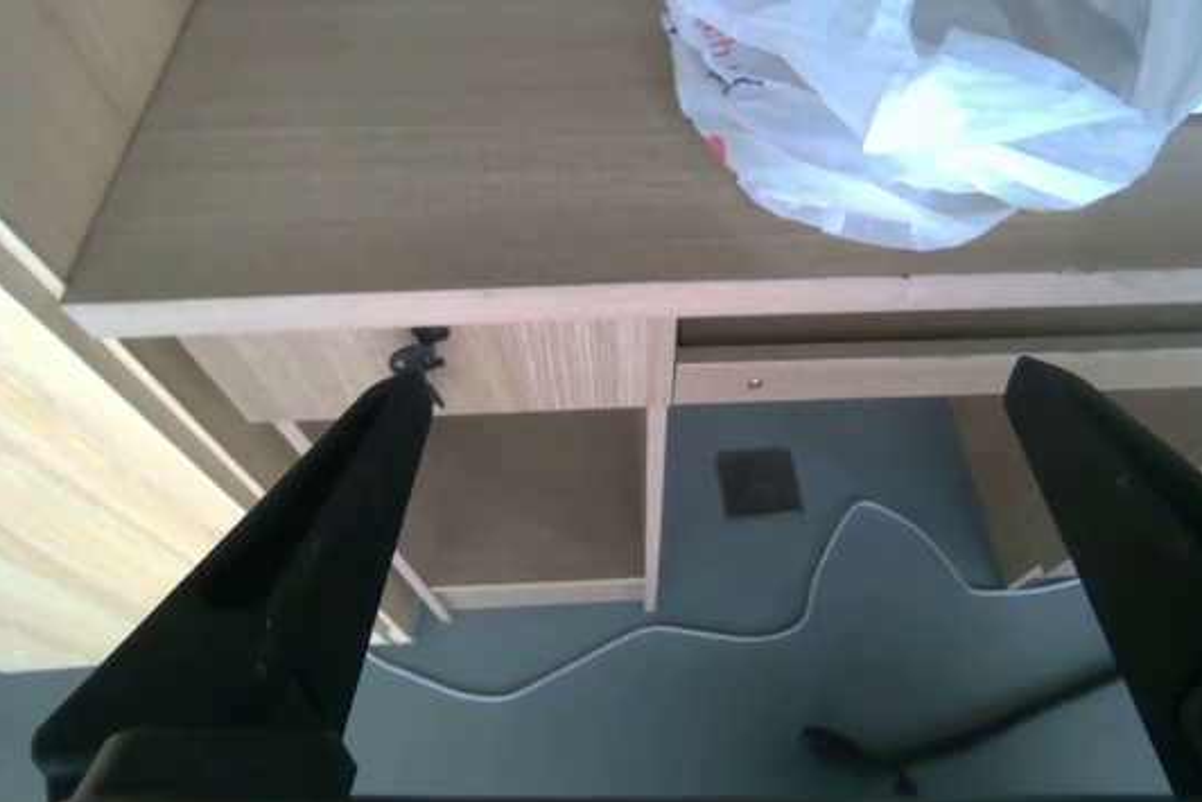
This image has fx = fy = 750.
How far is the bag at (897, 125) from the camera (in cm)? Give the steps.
Physical size ≈ 23.3 cm
Edge pixels: (694, 125), (1176, 125)
Size in pixels = 1176 - 694 = 482 px
Depth = focal length * physical size / size in pixels = 750 * 23.3 / 482 = 36.3 cm
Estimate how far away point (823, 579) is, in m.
1.022
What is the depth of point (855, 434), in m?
1.135
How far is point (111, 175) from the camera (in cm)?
40.9
